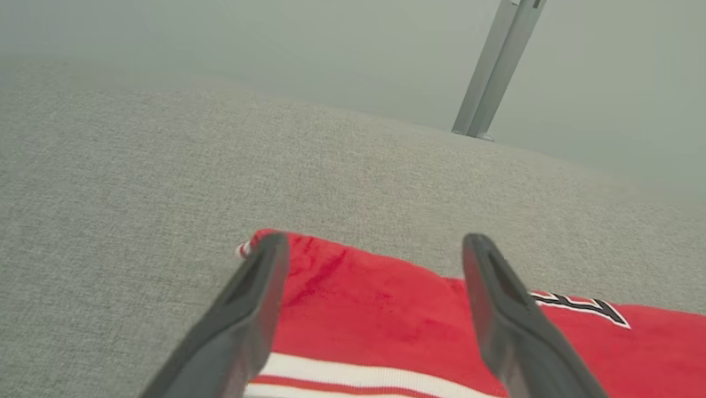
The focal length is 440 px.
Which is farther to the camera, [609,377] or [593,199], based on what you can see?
[593,199]

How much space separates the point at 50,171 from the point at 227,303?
0.777 ft

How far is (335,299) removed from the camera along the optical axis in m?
0.202

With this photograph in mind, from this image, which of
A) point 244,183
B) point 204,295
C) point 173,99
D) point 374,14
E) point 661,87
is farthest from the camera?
point 661,87

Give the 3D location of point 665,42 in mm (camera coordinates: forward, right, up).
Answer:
(721, 527, 265)

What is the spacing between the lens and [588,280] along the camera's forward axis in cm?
27.9

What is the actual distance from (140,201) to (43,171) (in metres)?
0.064

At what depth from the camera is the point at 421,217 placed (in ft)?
0.967

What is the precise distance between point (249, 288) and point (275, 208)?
184 mm

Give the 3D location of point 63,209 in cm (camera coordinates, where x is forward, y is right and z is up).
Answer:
(23.4, -15.6, -0.6)

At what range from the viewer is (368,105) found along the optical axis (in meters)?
0.768

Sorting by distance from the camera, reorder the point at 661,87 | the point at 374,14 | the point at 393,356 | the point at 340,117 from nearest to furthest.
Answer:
the point at 393,356 < the point at 340,117 < the point at 374,14 < the point at 661,87

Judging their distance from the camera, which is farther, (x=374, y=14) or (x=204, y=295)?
(x=374, y=14)

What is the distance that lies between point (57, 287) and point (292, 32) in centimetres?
58.9

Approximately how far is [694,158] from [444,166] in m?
0.776

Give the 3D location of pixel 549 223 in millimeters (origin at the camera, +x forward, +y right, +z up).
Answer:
(327, 151, -19)

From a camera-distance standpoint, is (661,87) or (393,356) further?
(661,87)

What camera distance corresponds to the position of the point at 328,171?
1.042ft

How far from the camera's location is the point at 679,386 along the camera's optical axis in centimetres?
21.7

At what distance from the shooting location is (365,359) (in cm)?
18.3

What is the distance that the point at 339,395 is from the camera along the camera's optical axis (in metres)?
0.169

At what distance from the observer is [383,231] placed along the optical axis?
10.79 inches

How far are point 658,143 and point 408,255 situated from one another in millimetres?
810
